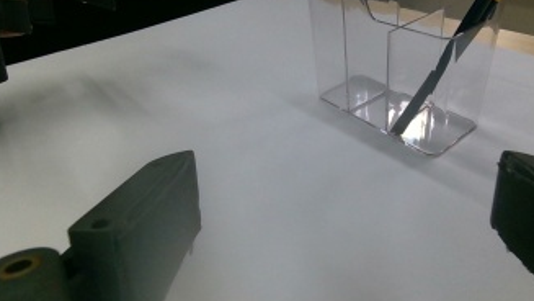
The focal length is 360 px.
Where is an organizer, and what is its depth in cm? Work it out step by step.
Pixel: (387, 12)
Edge pixels: (313, 49), (487, 72)
Size in the image = √((487 - 313)² + (72 - 49)²) = 176 px
Real size ≈ 13.1 cm
Distance = focal length × real size / size in the image = 360 × 13.1 / 176 = 26.8 cm
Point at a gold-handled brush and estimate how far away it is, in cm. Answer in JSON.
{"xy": [477, 18], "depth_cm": 20.2}
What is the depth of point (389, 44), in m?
0.217
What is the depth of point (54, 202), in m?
0.244
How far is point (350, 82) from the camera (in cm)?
27.5
